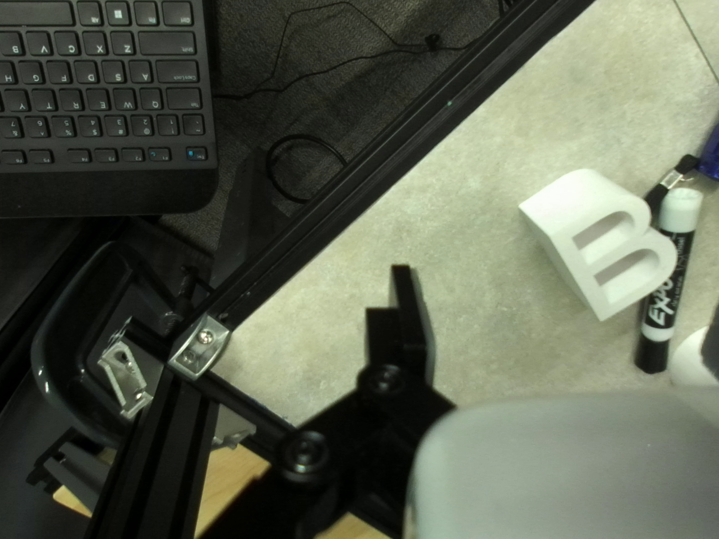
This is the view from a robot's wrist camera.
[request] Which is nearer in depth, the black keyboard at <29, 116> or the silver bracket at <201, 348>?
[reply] The silver bracket.
